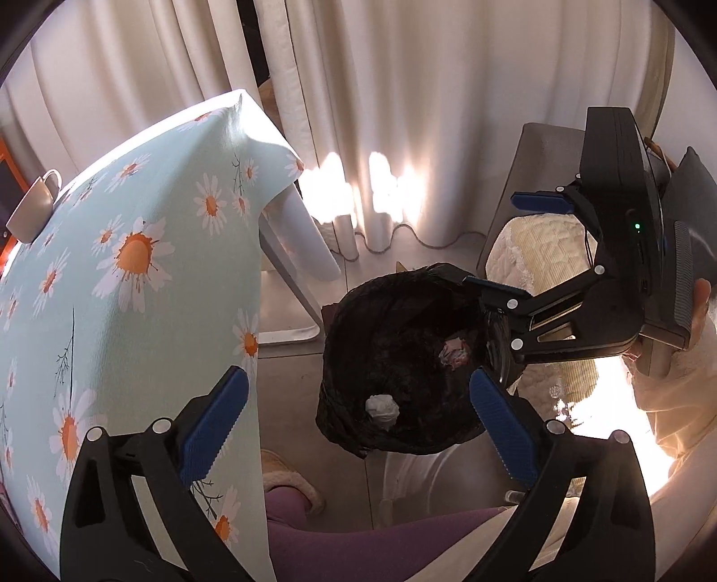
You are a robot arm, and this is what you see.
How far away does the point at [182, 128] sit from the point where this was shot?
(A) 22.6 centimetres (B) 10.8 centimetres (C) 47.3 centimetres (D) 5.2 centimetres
A
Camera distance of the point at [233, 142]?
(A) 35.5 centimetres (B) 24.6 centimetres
B
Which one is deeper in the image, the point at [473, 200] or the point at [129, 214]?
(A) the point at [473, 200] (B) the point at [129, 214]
A
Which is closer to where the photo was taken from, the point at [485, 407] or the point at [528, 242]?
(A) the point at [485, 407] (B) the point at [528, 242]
A
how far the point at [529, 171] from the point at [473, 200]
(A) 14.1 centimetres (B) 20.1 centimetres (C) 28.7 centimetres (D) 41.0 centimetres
D
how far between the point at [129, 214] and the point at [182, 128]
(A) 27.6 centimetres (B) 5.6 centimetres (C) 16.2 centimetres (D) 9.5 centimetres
C
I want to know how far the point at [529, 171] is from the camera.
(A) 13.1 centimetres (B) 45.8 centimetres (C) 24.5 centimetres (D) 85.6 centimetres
B
